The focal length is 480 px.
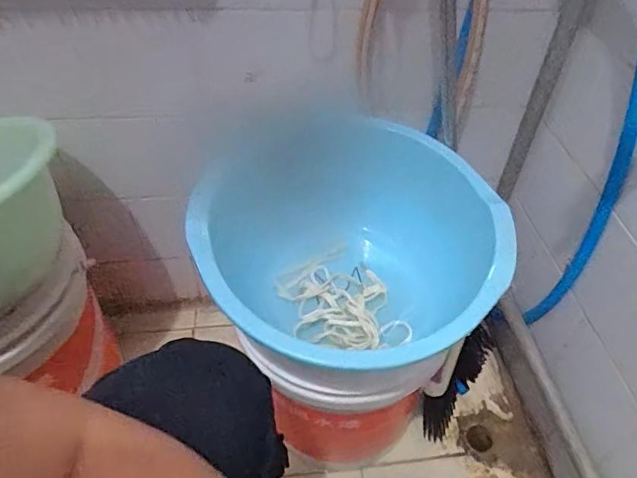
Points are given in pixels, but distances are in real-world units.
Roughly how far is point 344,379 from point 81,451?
317 millimetres

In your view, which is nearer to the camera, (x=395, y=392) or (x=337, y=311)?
(x=395, y=392)

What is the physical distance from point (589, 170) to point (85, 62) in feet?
2.560

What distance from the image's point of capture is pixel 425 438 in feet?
2.720

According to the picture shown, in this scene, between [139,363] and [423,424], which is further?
[423,424]

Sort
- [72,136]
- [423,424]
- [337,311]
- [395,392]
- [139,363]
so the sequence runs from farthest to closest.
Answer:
[423,424] → [72,136] → [337,311] → [395,392] → [139,363]

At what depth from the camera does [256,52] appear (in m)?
0.721

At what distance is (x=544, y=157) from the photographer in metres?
0.720

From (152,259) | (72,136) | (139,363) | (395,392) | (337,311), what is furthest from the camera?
(152,259)

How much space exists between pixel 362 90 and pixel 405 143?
0.111m

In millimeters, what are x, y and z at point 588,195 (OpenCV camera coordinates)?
(388, -63, 671)

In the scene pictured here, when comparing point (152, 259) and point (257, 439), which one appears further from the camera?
point (152, 259)

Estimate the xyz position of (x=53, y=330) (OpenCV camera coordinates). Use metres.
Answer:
(-0.343, 0.119, 0.654)

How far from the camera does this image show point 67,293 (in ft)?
2.119

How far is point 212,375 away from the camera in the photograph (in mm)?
451

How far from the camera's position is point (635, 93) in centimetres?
51.2

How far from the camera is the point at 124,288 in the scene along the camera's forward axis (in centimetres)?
97.0

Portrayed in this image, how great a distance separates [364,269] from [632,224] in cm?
34.1

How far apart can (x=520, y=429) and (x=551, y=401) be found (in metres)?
0.167

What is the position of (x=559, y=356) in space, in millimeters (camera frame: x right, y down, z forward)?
(372, 181, 727)

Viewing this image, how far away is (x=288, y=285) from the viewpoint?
663 millimetres

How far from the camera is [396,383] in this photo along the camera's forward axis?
1.852 ft

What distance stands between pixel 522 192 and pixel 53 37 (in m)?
0.745
